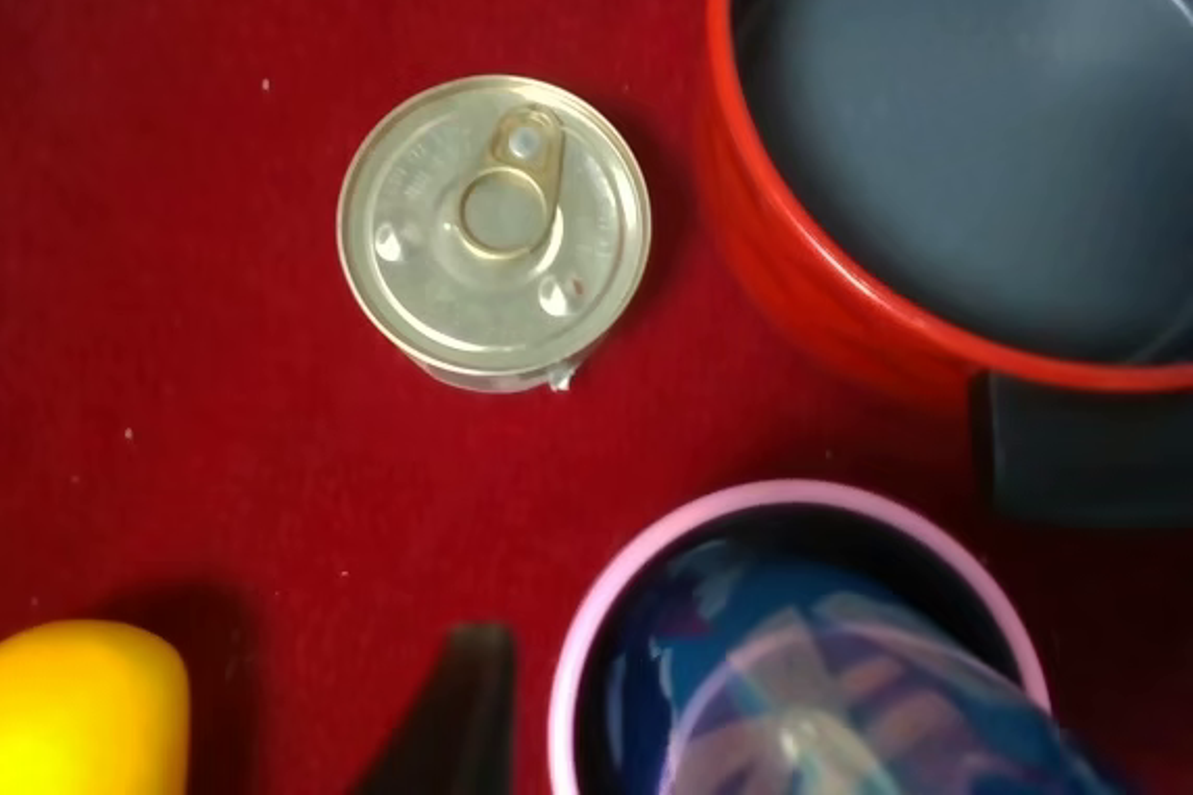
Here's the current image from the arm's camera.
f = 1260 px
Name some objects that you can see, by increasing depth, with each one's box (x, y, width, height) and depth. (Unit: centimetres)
1. pink cup: [549, 480, 500, 315], 23.9 cm
2. tin can: [338, 75, 313, 317], 27.0 cm

